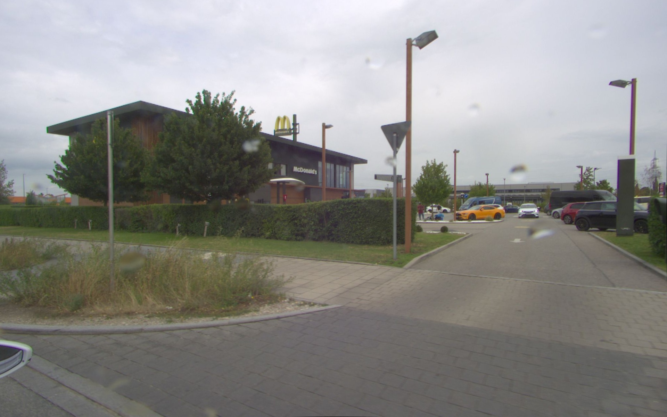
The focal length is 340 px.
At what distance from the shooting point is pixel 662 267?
23.0 feet

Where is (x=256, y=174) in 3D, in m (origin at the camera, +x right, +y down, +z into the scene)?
(-3.56, -1.77, 15.64)

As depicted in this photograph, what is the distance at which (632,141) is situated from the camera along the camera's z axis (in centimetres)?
1364

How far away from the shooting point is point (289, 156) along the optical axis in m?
45.1

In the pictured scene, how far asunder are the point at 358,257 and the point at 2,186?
3870 inches

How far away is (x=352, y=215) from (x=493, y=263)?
4.88 metres

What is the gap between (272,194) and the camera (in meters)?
42.1

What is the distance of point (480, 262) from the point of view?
819cm

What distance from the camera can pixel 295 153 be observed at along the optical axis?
46.1 metres

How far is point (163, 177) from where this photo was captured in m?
14.6

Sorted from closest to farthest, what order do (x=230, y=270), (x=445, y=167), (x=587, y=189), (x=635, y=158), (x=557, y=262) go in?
(x=230, y=270) → (x=557, y=262) → (x=635, y=158) → (x=445, y=167) → (x=587, y=189)

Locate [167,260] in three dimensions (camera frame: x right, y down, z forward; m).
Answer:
(-3.29, 0.87, 6.73)

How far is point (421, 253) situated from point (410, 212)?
116 centimetres

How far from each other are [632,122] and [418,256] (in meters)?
11.8

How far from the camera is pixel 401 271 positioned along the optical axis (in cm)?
725

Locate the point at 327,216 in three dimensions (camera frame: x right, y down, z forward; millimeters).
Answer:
(-246, 67, 12794)

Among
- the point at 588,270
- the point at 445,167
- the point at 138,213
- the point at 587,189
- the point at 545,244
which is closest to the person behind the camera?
the point at 588,270

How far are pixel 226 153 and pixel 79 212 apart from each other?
14352mm

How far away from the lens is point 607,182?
6058cm

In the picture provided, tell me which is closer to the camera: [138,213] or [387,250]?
[387,250]

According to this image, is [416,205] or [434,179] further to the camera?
[434,179]

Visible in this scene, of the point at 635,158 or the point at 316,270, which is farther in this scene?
the point at 635,158

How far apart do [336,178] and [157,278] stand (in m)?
50.4
